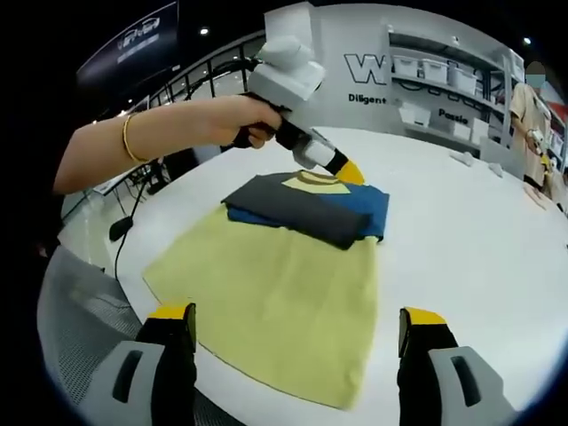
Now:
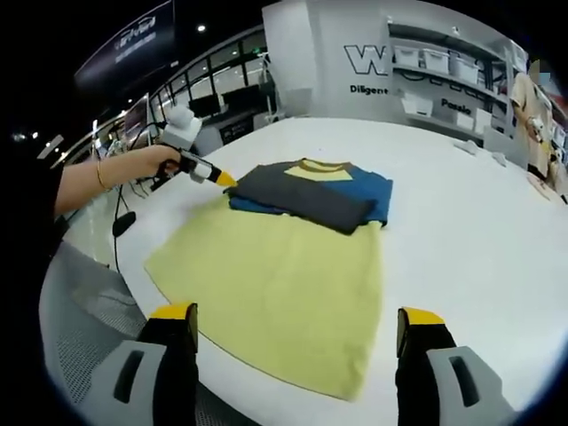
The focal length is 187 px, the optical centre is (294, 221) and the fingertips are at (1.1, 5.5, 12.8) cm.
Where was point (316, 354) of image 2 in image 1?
[313, 365]
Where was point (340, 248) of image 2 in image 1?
[337, 263]
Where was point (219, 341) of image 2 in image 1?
[217, 350]
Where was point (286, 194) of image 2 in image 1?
[283, 207]
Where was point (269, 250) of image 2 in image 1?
[267, 263]
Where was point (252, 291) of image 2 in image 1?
[250, 302]
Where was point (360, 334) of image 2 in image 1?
[356, 346]
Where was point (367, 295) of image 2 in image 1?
[364, 309]
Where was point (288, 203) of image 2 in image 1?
[286, 216]
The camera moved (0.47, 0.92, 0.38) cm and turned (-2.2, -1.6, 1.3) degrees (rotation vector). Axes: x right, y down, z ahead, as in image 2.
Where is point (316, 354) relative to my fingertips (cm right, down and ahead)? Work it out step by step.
In image 1: (313, 365)
Lens distortion: too large to triangulate
Depth ≈ 14.7 cm
Right of the camera ≈ 2.1 cm
Down from the camera ≈ 12.8 cm
From the fingertips = (right, down, depth) − fingertips = (2.1, 12.8, 14.7) − (1.1, 5.5, 12.8) = (1.0, 7.3, 1.9) cm
If I closed now, would that point be between the fingertips? no
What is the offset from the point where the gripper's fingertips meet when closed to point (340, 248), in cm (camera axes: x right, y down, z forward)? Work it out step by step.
In image 1: (337, 263)
Lens distortion: small
Without the rotation = (337, 263) rotated by (2.2, 1.6, -1.3) degrees = (343, 255)
Disparity in y = 255 − 248 = 7 px, too small to triangulate
Depth ≈ 24.4 cm
Right of the camera ≈ 6.2 cm
Down from the camera ≈ 3.6 cm
From the fingertips = (right, down, depth) − fingertips = (6.2, 3.6, 24.4) − (1.1, 5.5, 12.8) = (5.1, -1.9, 11.6) cm
If I closed now, would that point be between the fingertips? no
